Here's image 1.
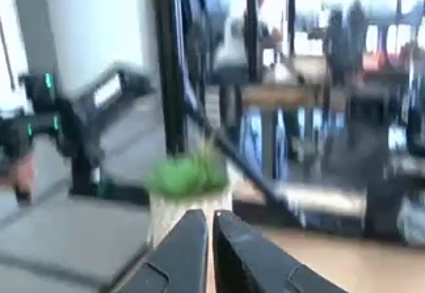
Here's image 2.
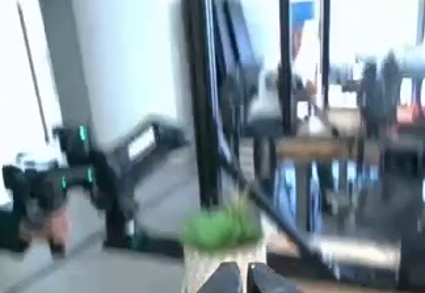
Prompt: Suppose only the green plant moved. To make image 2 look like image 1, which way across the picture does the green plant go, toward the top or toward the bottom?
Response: Toward the top.

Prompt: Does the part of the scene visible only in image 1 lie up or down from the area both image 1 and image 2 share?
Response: Down.

